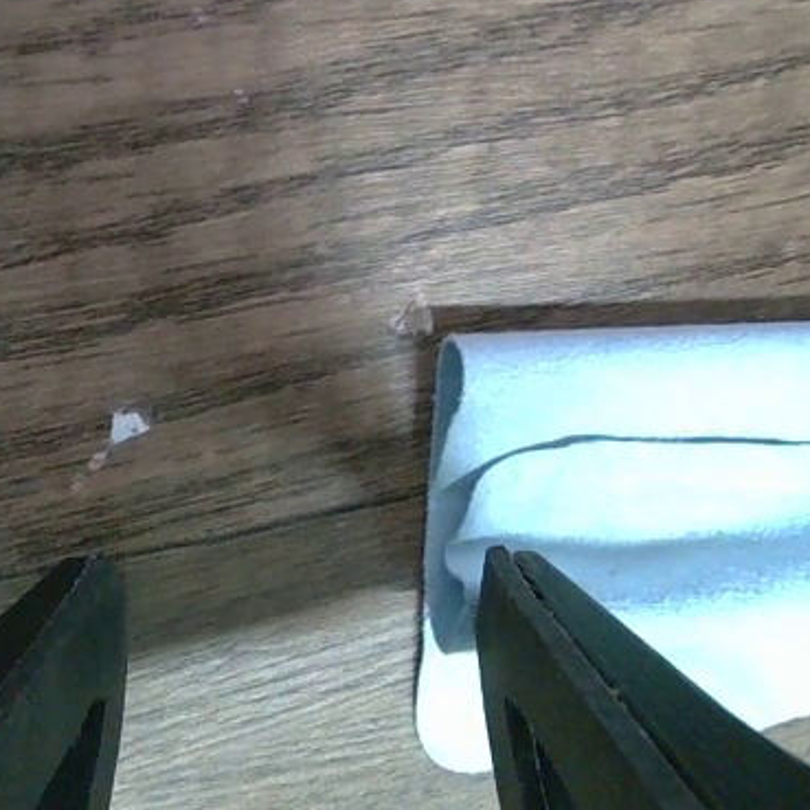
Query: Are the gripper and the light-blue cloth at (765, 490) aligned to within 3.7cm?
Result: no
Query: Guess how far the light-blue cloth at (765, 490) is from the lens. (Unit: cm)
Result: 11.1cm
